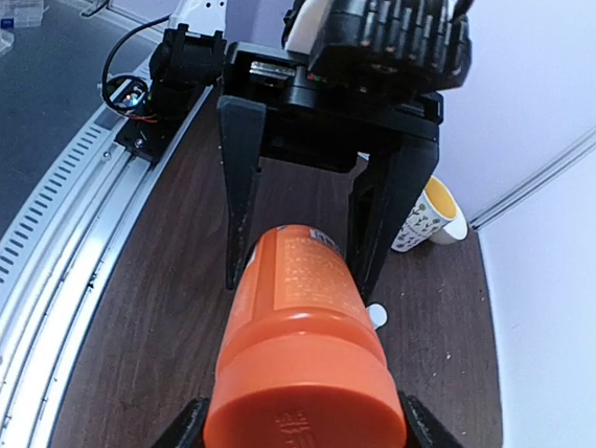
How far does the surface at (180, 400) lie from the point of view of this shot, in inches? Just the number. 12.3
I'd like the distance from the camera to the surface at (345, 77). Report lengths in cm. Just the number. 9.3
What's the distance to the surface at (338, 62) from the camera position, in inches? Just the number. 3.2
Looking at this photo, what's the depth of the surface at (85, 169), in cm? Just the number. 37.7
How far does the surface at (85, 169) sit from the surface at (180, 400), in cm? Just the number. 28.9
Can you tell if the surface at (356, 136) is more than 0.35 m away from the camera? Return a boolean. false
